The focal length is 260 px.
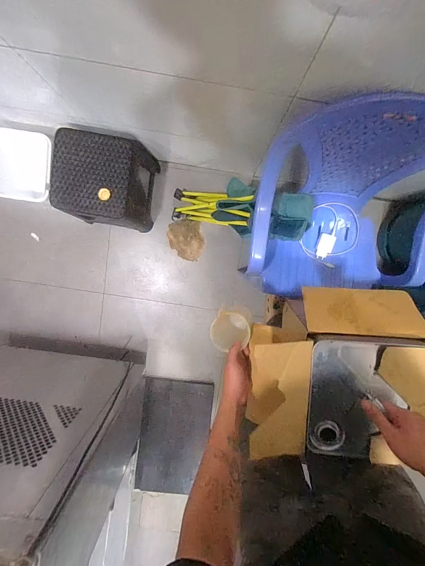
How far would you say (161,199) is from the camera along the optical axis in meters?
1.129

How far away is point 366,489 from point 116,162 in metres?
1.079

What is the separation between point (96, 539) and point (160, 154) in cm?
131.4

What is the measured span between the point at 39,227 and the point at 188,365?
0.916m

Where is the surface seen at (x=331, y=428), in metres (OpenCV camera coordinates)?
(0.240, 0.292, 0.526)

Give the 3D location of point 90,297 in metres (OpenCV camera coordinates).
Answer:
(-0.575, 0.069, 1.242)

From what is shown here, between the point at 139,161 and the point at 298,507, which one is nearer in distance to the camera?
the point at 298,507

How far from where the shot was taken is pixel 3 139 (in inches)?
39.38

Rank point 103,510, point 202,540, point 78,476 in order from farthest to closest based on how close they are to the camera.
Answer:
1. point 103,510
2. point 78,476
3. point 202,540

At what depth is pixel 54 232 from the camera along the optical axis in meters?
1.204

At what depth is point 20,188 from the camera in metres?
1.104

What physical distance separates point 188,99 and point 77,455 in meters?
1.131

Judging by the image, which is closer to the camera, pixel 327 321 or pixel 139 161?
pixel 327 321

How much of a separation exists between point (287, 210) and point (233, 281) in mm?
496

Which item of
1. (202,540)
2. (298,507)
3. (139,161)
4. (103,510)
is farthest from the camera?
(139,161)

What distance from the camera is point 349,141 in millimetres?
608

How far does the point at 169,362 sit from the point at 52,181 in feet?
2.787

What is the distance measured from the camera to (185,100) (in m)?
0.948

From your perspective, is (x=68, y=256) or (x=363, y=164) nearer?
(x=363, y=164)

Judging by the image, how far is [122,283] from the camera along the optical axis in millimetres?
1200

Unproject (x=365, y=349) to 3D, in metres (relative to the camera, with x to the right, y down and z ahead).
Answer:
(0.289, 0.126, 0.496)

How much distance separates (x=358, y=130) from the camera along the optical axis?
0.578 metres

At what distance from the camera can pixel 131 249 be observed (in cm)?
116.8
